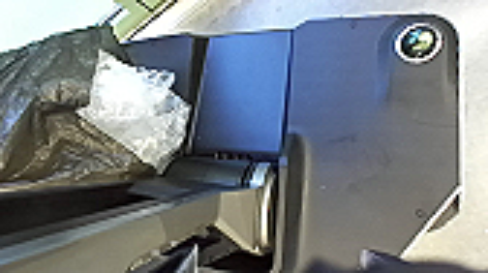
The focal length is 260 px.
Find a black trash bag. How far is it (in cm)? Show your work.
Pixel: (59, 152)
Edges: (48, 39), (77, 184)
Size in the image = sqrt((77 - 48)^2 + (184 - 39)^2) = 148 px
Real size: about 17.5 cm
Depth = focal length * real size / size in the image = 260 * 17.5 / 148 = 30.7 cm
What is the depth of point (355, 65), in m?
0.378
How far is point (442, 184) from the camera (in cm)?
33.6
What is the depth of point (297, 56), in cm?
40.8
